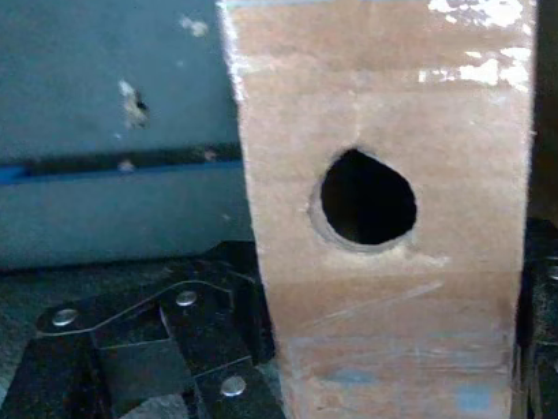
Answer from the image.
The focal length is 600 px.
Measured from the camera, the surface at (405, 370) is 0.122 m away.
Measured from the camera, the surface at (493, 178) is 0.103 m away.
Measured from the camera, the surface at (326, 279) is 0.118 m away.
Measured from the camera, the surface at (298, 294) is 0.121 m away.
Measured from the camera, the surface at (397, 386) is 0.124 m away.
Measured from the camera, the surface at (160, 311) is 0.117 m away.
